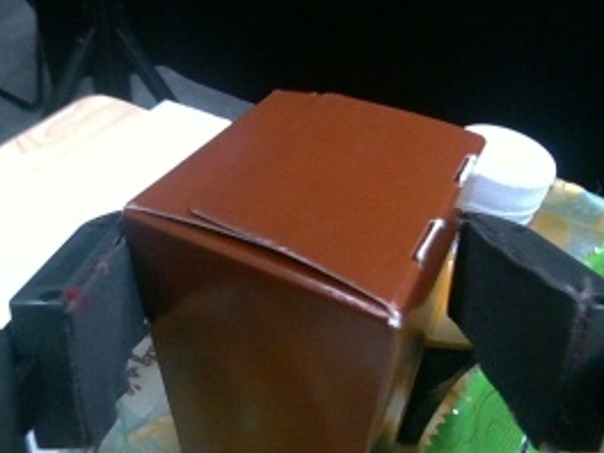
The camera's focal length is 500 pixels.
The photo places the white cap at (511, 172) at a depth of 14.1 cm.
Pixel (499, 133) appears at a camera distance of 15.7 cm.
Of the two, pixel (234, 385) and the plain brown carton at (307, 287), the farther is pixel (234, 385).
